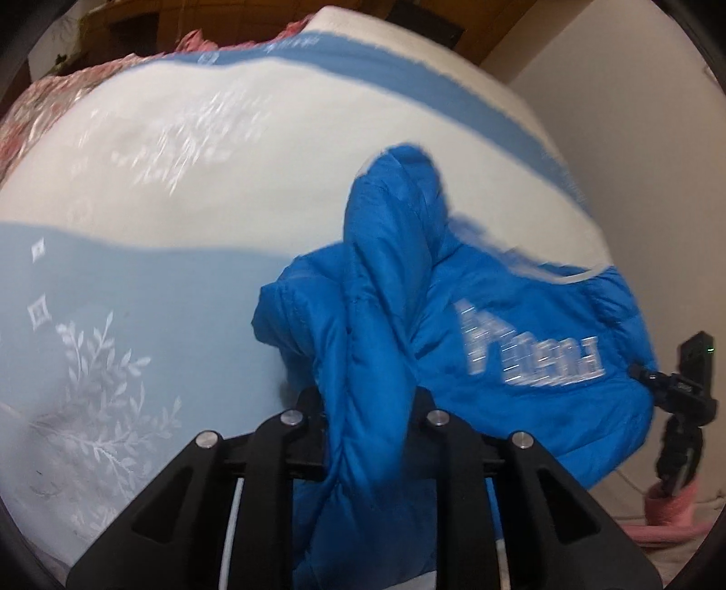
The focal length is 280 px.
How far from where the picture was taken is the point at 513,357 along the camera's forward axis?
0.20m

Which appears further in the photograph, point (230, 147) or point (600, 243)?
point (600, 243)

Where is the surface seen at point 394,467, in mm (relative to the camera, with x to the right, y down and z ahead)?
(10, 53, 77)

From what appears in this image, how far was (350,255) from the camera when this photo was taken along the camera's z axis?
0.12 m

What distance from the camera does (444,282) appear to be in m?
0.20

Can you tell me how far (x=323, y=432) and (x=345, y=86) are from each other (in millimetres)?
463

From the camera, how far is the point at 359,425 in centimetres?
8.3

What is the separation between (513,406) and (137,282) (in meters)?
0.30

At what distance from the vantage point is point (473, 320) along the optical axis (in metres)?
0.20

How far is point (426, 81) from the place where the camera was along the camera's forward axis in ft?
1.60

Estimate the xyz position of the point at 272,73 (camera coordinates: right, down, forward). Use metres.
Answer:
(-0.137, -0.340, 0.302)

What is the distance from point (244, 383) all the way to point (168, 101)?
360mm

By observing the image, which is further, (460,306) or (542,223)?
(542,223)

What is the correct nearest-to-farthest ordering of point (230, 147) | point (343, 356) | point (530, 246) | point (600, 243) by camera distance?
point (343, 356), point (230, 147), point (530, 246), point (600, 243)

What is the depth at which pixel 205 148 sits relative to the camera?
224 millimetres

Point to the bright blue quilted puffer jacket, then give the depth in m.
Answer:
[454, 327], 0.185 m

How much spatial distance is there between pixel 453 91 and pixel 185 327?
0.75m

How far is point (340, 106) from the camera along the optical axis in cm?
32.2
